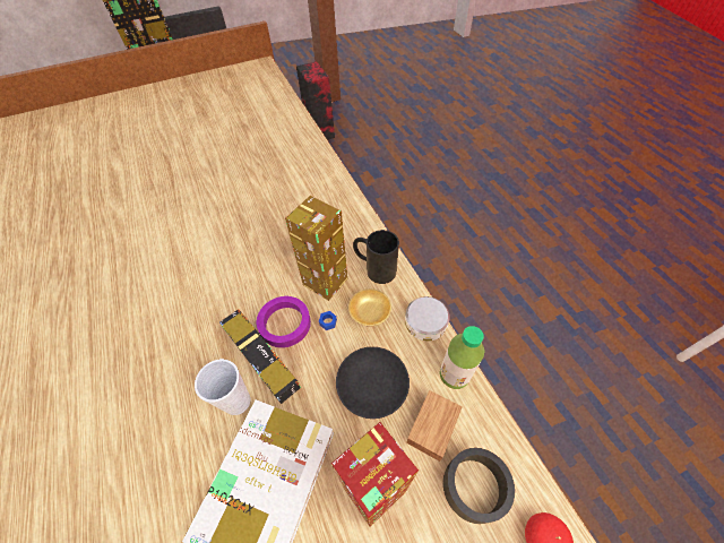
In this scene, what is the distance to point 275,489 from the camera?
58.3 centimetres

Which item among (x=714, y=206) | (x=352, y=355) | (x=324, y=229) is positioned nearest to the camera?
(x=324, y=229)

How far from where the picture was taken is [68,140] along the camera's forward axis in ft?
3.80

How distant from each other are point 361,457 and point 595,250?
5.321 ft

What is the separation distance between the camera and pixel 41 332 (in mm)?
779

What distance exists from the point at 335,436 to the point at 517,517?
303 millimetres

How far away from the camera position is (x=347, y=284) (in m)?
0.83

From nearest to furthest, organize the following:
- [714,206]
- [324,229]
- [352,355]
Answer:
[324,229], [352,355], [714,206]

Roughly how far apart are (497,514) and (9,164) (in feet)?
4.85

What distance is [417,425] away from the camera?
62.2 cm

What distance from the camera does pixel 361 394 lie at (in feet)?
2.25

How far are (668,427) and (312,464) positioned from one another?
1.25 m

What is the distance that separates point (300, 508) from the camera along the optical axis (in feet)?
1.86

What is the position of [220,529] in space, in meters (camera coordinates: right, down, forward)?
(-0.206, 0.375, 0.554)

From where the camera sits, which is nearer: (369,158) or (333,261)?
(333,261)

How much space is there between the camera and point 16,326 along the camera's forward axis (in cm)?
78.8

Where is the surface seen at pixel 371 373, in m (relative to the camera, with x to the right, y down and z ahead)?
(0.018, 0.189, 0.707)

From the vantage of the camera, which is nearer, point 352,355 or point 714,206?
point 352,355

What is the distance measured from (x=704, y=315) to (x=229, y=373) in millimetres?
1739

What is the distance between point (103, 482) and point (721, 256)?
2226mm

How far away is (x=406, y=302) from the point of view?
2.623 feet

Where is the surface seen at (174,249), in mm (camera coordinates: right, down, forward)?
(-440, -52, 899)

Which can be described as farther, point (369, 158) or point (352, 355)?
point (369, 158)
